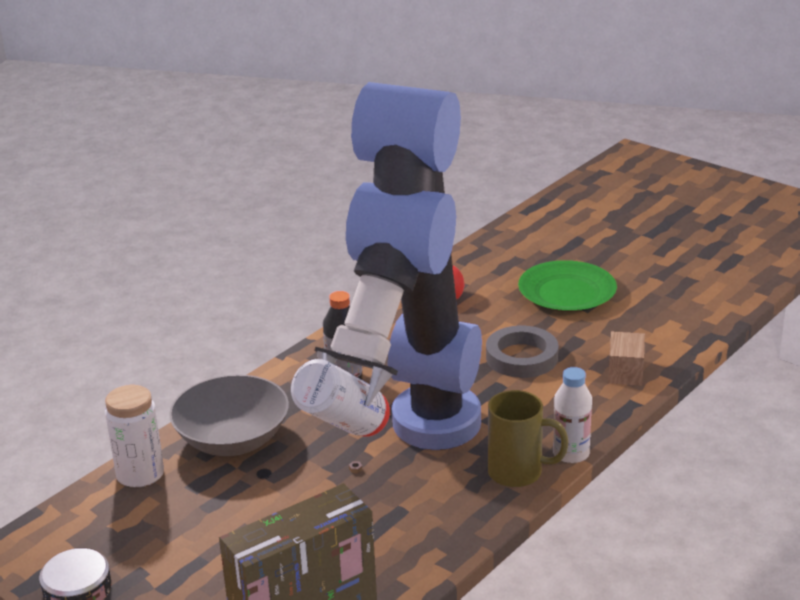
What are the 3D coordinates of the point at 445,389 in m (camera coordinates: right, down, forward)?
(0.064, 0.125, 1.923)

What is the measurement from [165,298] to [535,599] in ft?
5.212

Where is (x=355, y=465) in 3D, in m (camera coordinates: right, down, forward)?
(-0.062, 0.232, 1.923)

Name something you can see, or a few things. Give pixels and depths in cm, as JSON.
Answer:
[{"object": "plate", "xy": [567, 285], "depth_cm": 232.7}, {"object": "can", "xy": [76, 576], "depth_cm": 170.0}]

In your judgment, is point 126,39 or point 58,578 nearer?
point 58,578

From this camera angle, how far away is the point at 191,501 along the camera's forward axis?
187.3 centimetres

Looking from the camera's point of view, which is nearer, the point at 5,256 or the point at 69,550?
the point at 69,550

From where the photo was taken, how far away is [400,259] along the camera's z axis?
5.324 ft

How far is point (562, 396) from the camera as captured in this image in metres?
1.878

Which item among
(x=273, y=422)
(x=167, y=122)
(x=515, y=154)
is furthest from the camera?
(x=167, y=122)

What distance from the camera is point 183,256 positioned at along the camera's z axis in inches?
164.26

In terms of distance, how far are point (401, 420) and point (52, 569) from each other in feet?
1.728

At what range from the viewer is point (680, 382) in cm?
207.8

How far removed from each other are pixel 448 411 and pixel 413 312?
0.184 meters

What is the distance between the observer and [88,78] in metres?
5.447

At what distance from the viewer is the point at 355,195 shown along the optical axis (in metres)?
1.645

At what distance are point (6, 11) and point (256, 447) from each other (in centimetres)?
410.1

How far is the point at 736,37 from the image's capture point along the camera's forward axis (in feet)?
15.861
